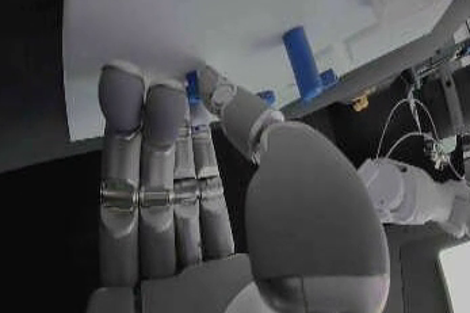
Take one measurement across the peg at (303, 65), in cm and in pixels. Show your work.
True span ≈ 4.3 cm
Endpoints: (292, 29), (313, 96)
Span in the image = √((313 − 292)² + (96 − 29)²) = 70 px
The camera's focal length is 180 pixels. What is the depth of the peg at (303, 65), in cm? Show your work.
Depth = focal length × true span ÷ span in the image = 180 × 4.3 ÷ 70 = 11.1 cm
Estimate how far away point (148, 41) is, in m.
0.088
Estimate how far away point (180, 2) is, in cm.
7.3
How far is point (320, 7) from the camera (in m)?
0.105
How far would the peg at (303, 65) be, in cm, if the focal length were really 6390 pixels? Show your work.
Depth = focal length × true span ÷ span in the image = 6390 × 4.3 ÷ 70 = 392.5 cm
